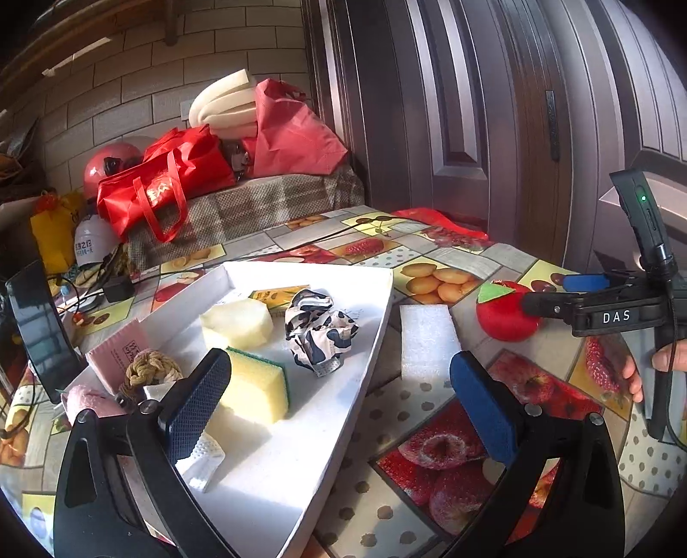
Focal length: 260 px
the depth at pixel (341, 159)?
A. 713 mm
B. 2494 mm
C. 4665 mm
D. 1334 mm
A.
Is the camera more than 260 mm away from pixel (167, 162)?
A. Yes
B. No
A.
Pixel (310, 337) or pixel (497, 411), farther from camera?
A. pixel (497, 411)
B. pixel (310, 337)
B.
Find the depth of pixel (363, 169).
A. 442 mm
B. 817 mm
B.
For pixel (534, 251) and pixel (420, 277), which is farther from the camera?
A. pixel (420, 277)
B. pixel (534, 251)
B.
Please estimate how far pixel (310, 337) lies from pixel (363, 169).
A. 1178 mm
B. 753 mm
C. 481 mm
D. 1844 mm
B.
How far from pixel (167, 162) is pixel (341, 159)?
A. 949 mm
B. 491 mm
B.
